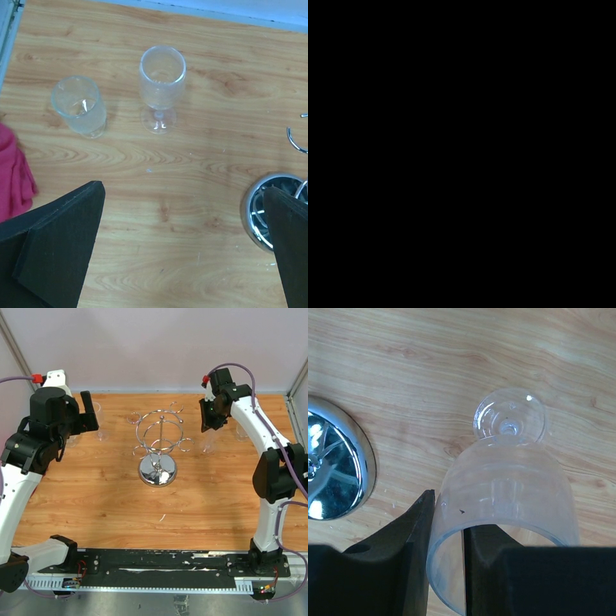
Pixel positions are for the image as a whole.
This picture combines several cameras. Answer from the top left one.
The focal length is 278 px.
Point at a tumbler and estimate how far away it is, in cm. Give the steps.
Location: (79, 106)
Edge pixels: (61, 80), (103, 130)
Span in the image = √((103 - 61)² + (130 - 80)²) = 65 px
Actual span ≈ 10.5 cm
Distance from the camera = focal length × actual span / span in the image = 278 × 10.5 / 65 = 44.9 cm
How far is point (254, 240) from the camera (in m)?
0.484
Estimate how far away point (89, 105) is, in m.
0.469
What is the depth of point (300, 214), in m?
0.102
